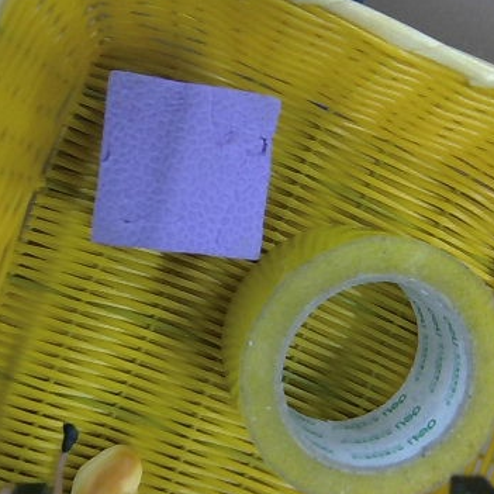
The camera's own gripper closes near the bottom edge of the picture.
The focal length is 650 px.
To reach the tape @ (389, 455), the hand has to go right.
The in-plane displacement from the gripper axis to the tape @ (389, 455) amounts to 6.9 cm to the right and 3.9 cm down.
